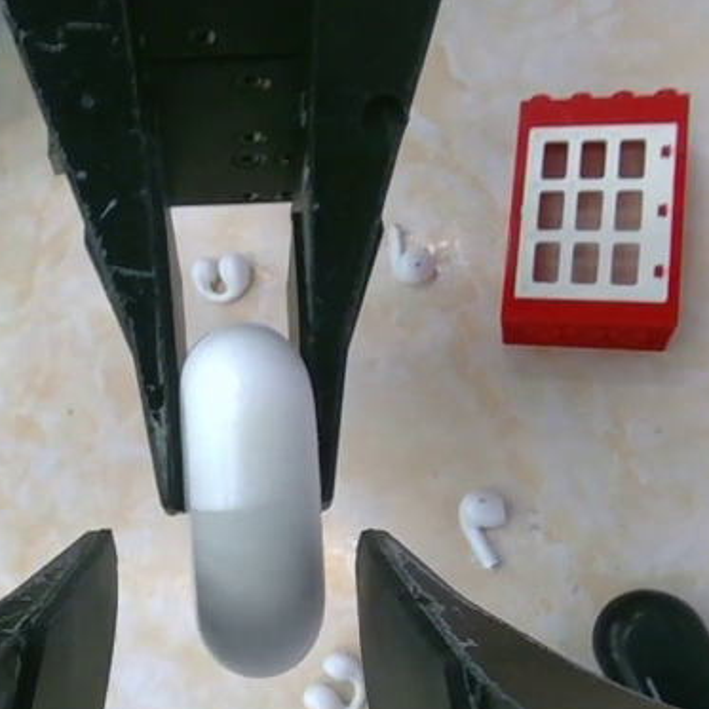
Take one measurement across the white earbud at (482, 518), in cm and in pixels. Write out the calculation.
Actual size ~ 3.0 cm
Opposite edges: (482, 491), (482, 565)
Size in the image = 565 - 491 = 74 px
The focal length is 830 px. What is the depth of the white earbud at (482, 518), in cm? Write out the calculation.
Depth = focal length * actual size / size in the image = 830 * 3.0 / 74 = 33.6 cm
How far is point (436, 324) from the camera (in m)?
0.360
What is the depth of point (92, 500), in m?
0.392
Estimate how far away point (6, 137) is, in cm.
45.7
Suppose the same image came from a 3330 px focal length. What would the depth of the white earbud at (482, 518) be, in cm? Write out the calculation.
Depth = focal length * actual size / size in the image = 3330 * 3.0 / 74 = 135.0 cm
